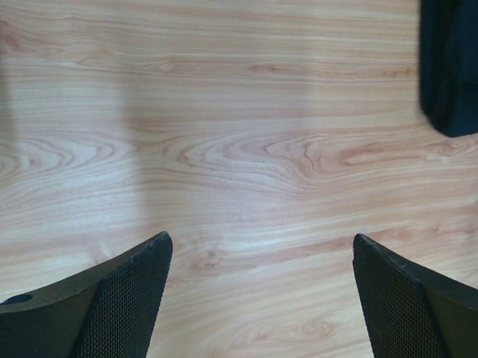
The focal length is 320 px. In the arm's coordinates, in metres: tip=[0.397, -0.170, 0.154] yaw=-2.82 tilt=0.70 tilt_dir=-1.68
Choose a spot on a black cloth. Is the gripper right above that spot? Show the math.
Black cloth: at (468, 37)
Spot straight below the gripper: (209, 185)
Offset right in the picture: about 0.265 m
Offset up in the picture: about 0.139 m
Picture right, in the arm's axes = (cos(yaw), sin(yaw)) = (cos(-2.82), sin(-2.82)) = (-0.949, -0.316)
Picture up, in the arm's axes = (-sin(yaw), cos(yaw)) = (0.316, -0.949)
Move = offset right * picture right + offset up * picture up = 0.265 * (-0.949, -0.316) + 0.139 * (0.316, -0.949) = (-0.208, -0.216) m
Goal = tip + move = (0.397, -0.170) + (-0.208, -0.216) = (0.189, -0.386) m
Length of the move = sqrt((-0.208)^2 + (-0.216)^2) = 0.300 m
Lined up (within 0.02 m)? 0.300 >= 0.02, so no
